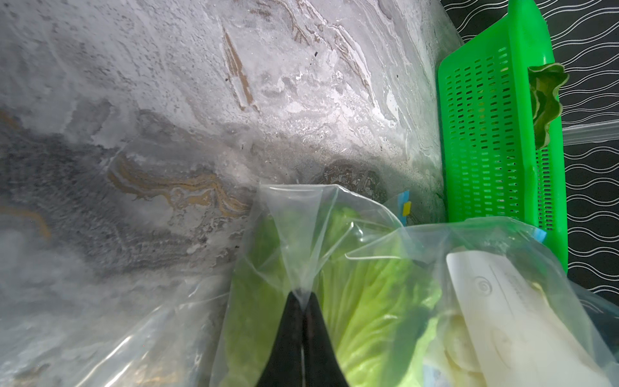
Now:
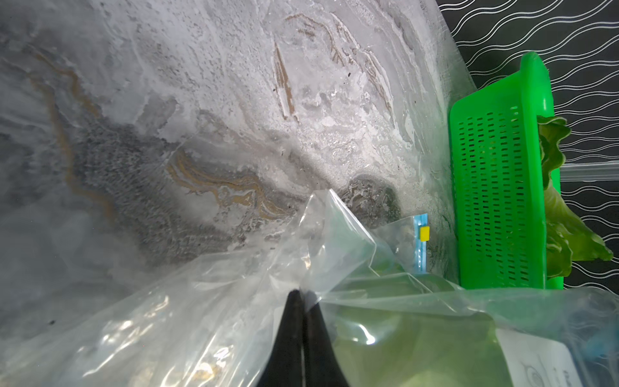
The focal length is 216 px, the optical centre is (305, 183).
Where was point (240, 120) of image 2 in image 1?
[188, 116]
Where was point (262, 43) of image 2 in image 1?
[207, 29]
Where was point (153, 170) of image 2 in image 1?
[91, 179]
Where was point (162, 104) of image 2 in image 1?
[94, 108]
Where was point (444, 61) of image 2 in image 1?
[430, 28]
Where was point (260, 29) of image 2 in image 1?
[204, 14]
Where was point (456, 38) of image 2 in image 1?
[443, 1]
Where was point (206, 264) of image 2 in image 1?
[164, 270]
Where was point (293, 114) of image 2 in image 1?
[252, 104]
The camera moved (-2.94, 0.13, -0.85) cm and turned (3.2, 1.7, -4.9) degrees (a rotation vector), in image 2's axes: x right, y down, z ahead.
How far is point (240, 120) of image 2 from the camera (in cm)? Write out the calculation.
In image 1: (188, 116)
Lens distortion: small
Without the rotation = (188, 116) rotated by (-3.2, -1.7, 4.9) degrees = (187, 118)
Parallax in x = 187 - 240 = -53 px
Pixels from centre = 187 - 305 = -118 px
Depth = (focal length * move right - pixels from centre * move ahead) / parallax = (216 * (-2.94) - (-118) * (-0.85)) / (-53) = (-635.04 - 100.3) / (-53) = -735.34 / (-53) = 13.9 cm
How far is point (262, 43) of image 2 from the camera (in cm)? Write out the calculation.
In image 1: (207, 29)
Lens distortion: small, but non-square pixels can throw off triangulation
Depth ~ 15.1 cm
